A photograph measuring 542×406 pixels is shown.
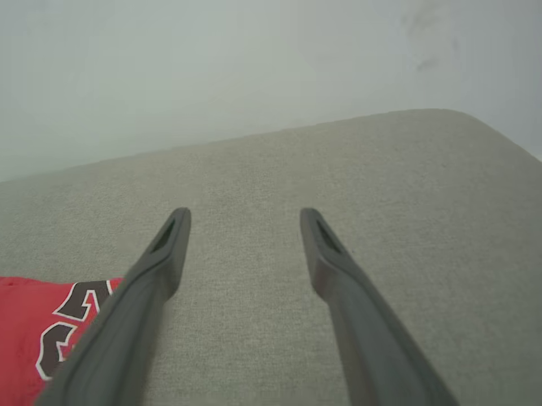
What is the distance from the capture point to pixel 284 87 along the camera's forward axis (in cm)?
60.8

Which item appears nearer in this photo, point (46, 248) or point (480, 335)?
point (480, 335)

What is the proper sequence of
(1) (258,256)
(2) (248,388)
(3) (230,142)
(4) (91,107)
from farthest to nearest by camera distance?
(4) (91,107) → (3) (230,142) → (1) (258,256) → (2) (248,388)

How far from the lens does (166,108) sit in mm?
620

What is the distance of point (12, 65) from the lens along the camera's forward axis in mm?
534

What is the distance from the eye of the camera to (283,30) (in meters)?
0.54

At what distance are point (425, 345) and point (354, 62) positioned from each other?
548mm

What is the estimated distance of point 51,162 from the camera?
0.69 m

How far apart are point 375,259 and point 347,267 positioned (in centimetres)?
19.7

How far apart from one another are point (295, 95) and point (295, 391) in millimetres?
566

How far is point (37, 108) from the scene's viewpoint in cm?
59.9

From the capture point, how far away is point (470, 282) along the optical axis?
23.8 cm

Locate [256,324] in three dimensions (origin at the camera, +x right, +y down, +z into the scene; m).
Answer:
(-0.012, 0.099, 0.227)

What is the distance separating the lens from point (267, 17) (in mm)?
522

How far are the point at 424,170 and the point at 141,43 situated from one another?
563mm

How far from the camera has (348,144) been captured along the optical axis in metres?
0.41

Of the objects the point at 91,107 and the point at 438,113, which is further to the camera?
the point at 91,107

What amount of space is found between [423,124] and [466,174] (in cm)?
13.8

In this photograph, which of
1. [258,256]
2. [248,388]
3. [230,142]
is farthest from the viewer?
[230,142]

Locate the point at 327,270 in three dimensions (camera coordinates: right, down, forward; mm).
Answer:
(16, 19, 82)

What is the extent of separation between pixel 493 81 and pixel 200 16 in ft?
2.06

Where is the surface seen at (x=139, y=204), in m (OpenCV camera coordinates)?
(-0.180, 0.001, 0.362)

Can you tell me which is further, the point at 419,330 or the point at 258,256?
the point at 258,256
